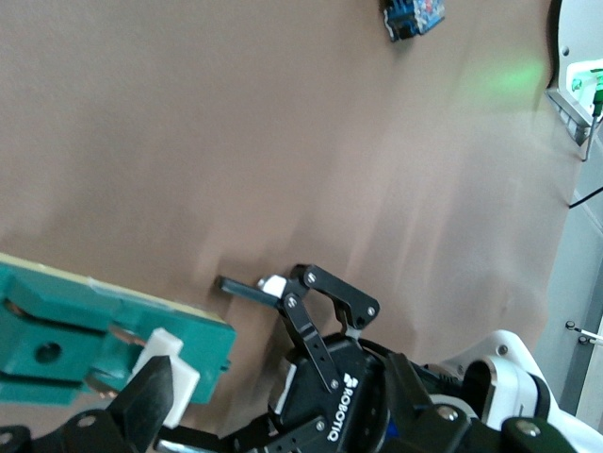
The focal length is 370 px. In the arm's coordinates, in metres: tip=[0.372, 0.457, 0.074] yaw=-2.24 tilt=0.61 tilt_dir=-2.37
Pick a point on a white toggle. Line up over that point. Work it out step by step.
White toggle: at (184, 381)
Going straight down, the gripper lands at: (213, 305)
Offset right in the image ≈ -0.039 m
Offset up in the image ≈ -0.004 m
Image right, in the arm's axes = (cos(yaw), sin(yaw)) = (cos(-2.24), sin(-2.24)) = (-0.620, -0.784)
Image up, in the arm's axes = (-sin(yaw), cos(yaw)) = (0.784, -0.620)
Move = offset right × image right + offset up × image up = -0.039 × (-0.620, -0.784) + (-0.004) × (0.784, -0.620) = (0.021, 0.033) m
Goal = tip + move = (0.372, 0.457) + (0.021, 0.033) = (0.393, 0.490) m
Length of the move = √(0.021² + 0.033²) = 0.039 m
Already lined up (within 0.02 m)? 0.039 ≥ 0.02, so no
